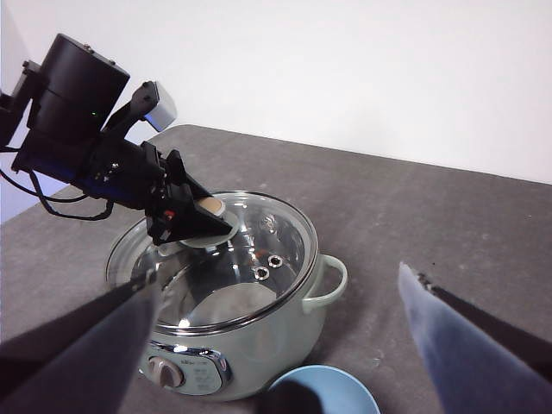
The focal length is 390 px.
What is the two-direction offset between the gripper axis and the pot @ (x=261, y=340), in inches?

Left by 0.8 in / down by 7.4 in

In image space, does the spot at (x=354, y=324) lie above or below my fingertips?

Below

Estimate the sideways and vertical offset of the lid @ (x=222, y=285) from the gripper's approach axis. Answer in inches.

Left by 3.3 in / down by 9.1 in

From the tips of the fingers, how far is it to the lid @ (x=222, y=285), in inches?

17.1 in

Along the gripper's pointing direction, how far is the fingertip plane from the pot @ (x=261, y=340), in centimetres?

19.2 cm

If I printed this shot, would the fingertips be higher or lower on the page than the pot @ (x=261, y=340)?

Higher

